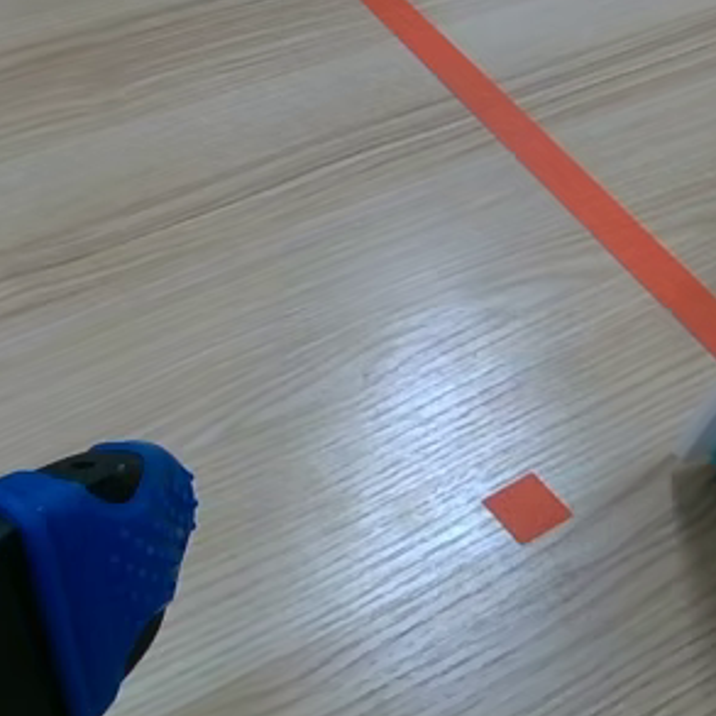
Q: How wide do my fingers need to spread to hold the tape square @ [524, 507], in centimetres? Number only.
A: 1.9
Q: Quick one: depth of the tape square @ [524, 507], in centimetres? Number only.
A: 28.3
